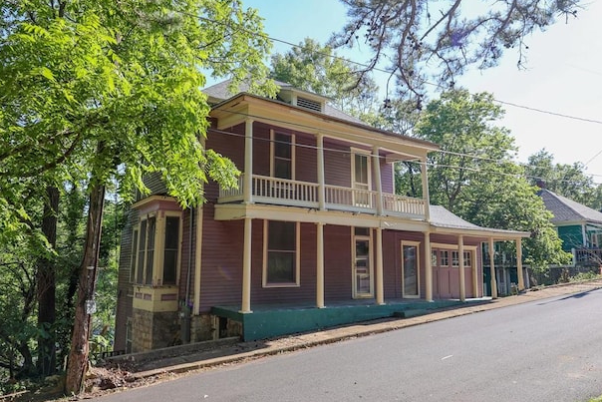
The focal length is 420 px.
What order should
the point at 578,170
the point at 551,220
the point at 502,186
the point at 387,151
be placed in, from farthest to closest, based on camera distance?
the point at 578,170, the point at 551,220, the point at 502,186, the point at 387,151

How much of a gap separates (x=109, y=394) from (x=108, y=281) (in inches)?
669

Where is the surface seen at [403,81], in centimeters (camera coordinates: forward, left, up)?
(816, -200, 233)

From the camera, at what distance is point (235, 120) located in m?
11.7

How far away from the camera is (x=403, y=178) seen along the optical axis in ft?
108

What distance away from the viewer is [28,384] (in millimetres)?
9163

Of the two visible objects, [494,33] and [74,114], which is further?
[494,33]

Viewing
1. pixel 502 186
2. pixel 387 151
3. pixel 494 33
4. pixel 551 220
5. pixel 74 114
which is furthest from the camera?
pixel 551 220

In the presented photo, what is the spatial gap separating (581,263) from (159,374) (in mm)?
32109

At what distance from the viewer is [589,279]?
24.2m

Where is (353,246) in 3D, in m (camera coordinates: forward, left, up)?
(14.73, -1.85, -1.62)

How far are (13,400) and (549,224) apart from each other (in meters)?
27.8

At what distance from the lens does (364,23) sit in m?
7.39

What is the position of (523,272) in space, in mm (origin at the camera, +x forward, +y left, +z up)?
(23375, -12471, -4019)

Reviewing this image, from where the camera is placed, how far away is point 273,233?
1306cm

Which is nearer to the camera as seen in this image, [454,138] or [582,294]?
[582,294]

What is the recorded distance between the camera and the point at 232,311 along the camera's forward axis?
10.6 metres

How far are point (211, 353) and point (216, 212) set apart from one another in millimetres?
4036

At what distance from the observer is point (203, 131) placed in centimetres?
637

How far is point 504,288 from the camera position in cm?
2469

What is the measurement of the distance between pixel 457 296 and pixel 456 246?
207cm

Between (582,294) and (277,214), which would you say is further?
(582,294)

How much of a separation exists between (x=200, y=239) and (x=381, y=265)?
569 cm
